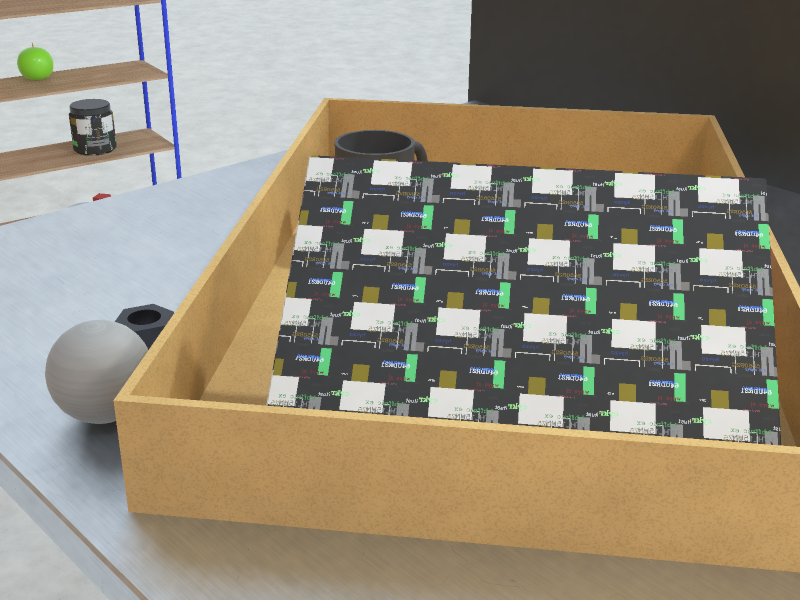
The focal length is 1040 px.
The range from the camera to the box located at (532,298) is 24.4 inches.
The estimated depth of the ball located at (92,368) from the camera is 25.1 inches.
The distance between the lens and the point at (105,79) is 84.1 inches.
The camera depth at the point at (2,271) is 34.7 inches.
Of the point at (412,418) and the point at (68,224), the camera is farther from the point at (68,224).
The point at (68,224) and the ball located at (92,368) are 14.8 inches apart.
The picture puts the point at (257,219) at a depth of 32.4 inches.
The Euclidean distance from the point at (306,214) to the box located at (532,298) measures 6.0 inches.
